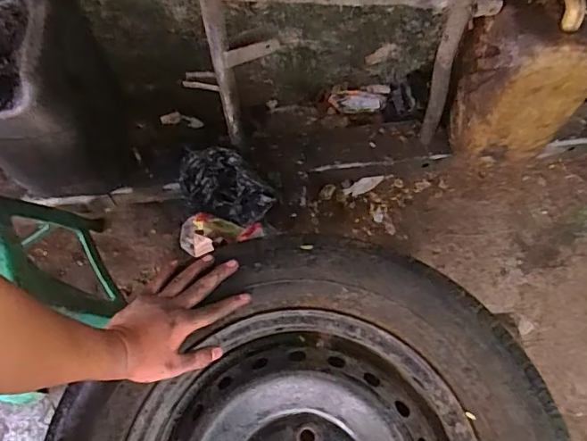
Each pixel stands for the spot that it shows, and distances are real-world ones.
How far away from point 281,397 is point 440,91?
29.88 inches

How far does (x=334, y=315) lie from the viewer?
1.902ft

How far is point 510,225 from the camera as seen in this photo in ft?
4.094

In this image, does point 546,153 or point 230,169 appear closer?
point 230,169

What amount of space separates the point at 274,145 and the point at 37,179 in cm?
51.8

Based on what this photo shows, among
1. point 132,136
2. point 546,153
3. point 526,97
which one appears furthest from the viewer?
point 132,136

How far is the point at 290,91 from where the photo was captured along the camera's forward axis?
4.285 feet

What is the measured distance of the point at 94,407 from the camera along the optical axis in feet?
1.794

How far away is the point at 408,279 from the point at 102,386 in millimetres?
363

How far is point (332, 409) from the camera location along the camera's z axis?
54.6 centimetres

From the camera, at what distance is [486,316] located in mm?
562

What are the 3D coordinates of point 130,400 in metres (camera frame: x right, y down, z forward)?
(-0.179, 0.197, 0.549)

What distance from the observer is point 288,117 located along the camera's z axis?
1.364m

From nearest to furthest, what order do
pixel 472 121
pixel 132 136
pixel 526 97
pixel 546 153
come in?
pixel 526 97, pixel 472 121, pixel 546 153, pixel 132 136

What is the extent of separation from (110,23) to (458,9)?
2.276 ft

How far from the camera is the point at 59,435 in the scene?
0.543m

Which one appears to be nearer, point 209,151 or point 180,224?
point 209,151

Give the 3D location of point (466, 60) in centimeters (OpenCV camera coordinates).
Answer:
(34.2, -31.7, 99.0)

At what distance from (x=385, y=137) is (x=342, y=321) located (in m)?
0.718

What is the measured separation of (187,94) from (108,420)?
0.897m

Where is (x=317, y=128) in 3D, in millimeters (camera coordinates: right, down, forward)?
(58, -224, 1225)

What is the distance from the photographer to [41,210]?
1.050m

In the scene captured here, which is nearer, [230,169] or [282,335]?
[282,335]
